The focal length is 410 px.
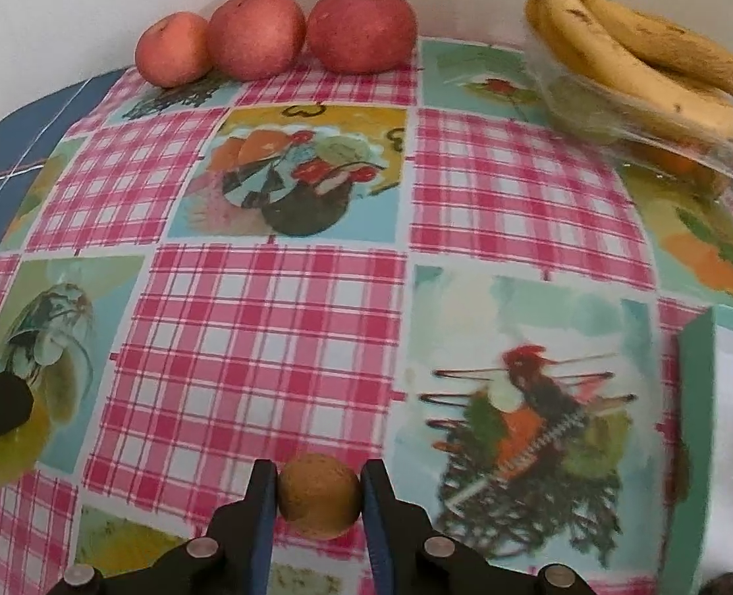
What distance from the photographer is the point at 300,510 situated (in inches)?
3.86

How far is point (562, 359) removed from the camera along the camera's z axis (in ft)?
0.487

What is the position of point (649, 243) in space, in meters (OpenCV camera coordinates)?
(0.148, -0.035, 0.173)

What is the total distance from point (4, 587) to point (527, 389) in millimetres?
260

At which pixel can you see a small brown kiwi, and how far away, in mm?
(320, 503), 99 mm

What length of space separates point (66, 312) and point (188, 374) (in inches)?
3.57

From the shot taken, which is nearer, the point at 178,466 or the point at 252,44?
the point at 178,466

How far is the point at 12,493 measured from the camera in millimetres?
121

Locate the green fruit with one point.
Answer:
(0,453)

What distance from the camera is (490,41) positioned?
29.6cm

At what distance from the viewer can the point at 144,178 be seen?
21.3 cm

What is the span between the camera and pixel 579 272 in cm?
16.5

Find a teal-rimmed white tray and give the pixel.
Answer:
(695, 416)

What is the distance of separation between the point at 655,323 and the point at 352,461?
0.150 m

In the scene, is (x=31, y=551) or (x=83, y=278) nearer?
(x=31, y=551)

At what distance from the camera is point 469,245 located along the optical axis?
173 mm

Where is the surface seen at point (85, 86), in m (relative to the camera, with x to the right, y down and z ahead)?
(-0.299, -0.260, 0.333)

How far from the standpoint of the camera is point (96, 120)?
27.0 cm

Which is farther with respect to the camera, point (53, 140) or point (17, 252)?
point (53, 140)

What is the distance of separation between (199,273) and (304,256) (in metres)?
0.050
